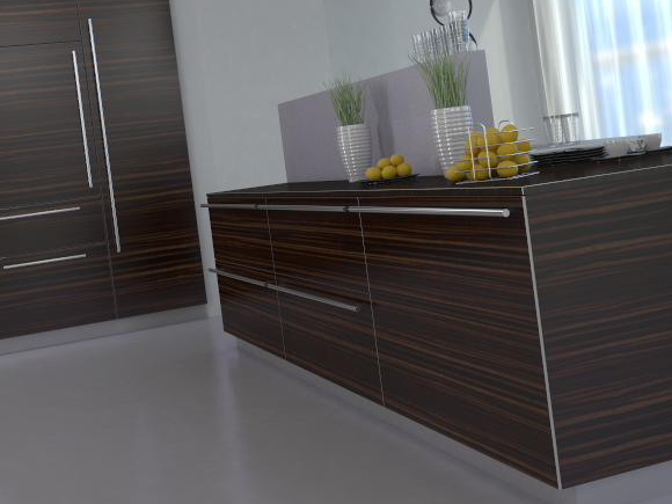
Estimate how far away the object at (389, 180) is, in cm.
396.9
